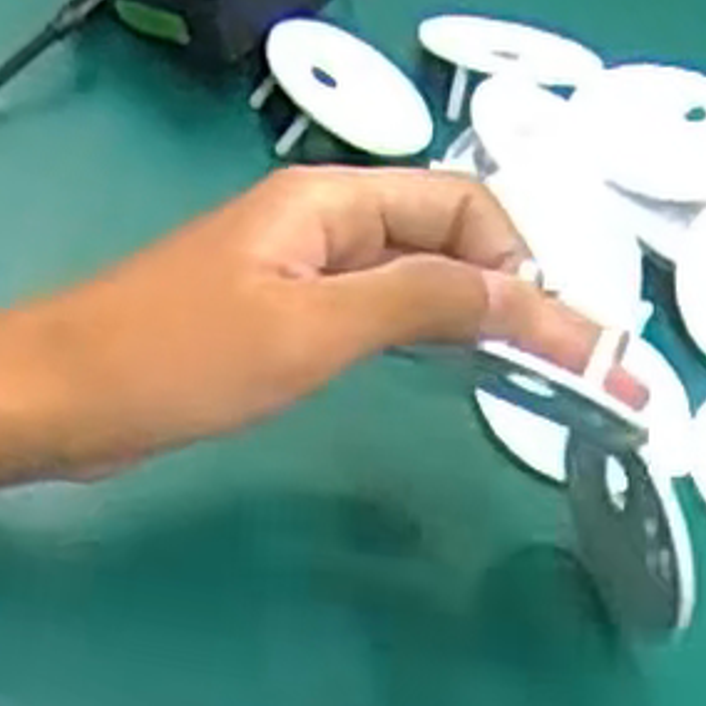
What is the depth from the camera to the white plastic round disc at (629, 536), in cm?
44.3
